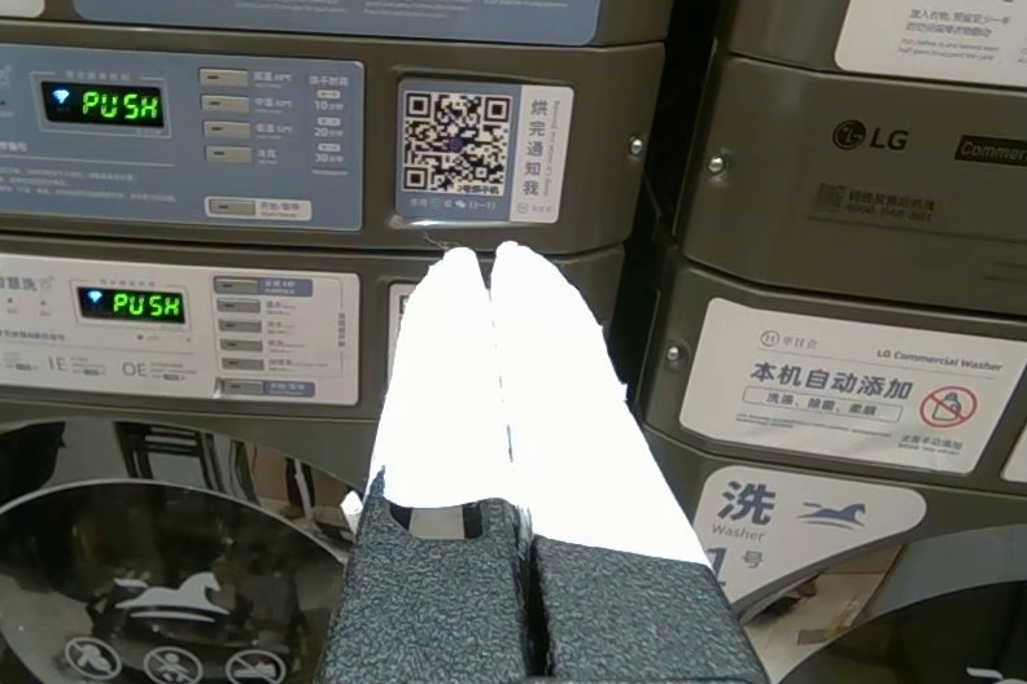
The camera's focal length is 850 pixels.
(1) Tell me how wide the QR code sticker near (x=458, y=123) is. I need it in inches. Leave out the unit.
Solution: 2.5
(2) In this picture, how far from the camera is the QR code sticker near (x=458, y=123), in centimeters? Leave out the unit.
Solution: 48.7
